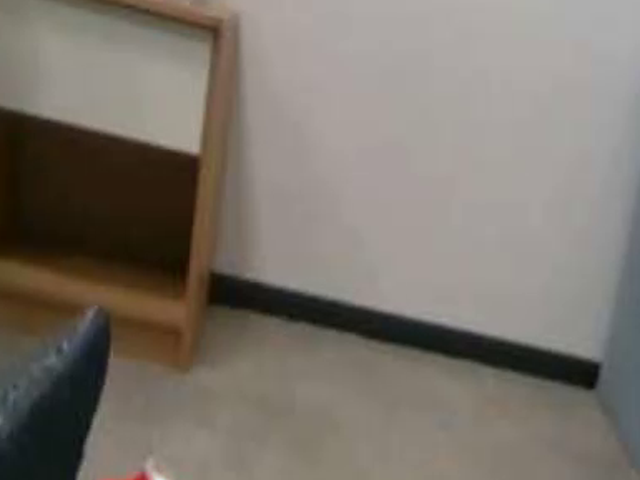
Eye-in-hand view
### Which would the camera see as farther away: point (602,163) or point (183,444)?
point (602,163)

### Could you estimate how far point (562,333) is from the camera? Measure in m. Number only.
1.64

### How much is the distance from point (32,78) to point (562,333)? Measure in m. Number only.
1.06

### Check: point (32,78) nearer than 3 m to camera? Write 1 for yes and 0 for no.
1

### Roughly how far is point (580,138) from point (183,444) in the actual scene? Measure in m. Number only.
0.89

